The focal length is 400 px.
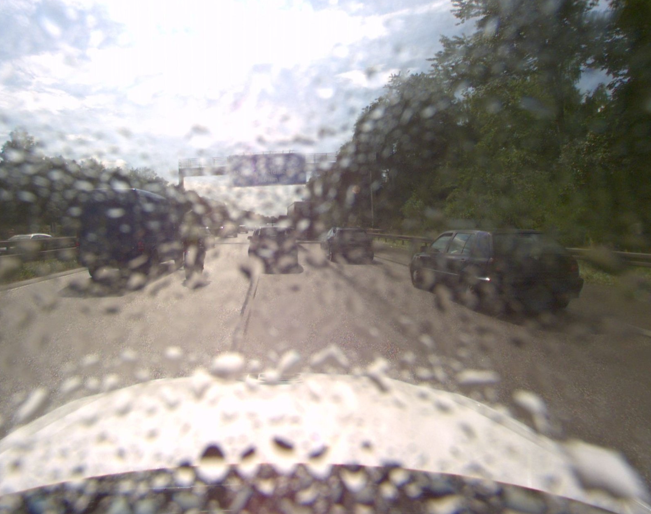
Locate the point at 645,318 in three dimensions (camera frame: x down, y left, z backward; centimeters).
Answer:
(88, -482, -713)

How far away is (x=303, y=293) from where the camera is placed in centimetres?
892

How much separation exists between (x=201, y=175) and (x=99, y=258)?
31.6 meters

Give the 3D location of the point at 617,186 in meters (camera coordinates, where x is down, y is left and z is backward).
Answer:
(-2.88, -11.45, -17.92)

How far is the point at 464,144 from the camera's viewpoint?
45879 mm

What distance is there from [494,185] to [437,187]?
334 inches

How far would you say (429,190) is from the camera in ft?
122

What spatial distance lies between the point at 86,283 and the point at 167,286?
8.28ft

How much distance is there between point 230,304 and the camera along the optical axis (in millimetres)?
7525

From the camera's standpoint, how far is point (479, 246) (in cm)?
722

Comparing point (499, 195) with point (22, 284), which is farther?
point (499, 195)

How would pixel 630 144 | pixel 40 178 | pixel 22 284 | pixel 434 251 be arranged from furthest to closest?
pixel 40 178 > pixel 630 144 > pixel 22 284 > pixel 434 251

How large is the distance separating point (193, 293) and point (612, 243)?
13970mm

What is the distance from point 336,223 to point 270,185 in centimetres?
3424

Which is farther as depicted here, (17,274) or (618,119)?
(618,119)

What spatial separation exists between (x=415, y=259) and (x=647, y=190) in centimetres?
1187

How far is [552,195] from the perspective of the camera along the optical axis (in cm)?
2108

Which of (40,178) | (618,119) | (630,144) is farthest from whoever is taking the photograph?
(40,178)

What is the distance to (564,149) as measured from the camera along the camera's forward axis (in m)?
22.7

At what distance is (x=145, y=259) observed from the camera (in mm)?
10840

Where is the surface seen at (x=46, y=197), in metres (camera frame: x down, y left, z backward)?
(-9.79, 47.69, -60.92)

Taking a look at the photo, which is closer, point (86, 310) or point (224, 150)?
point (86, 310)

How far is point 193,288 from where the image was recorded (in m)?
9.59
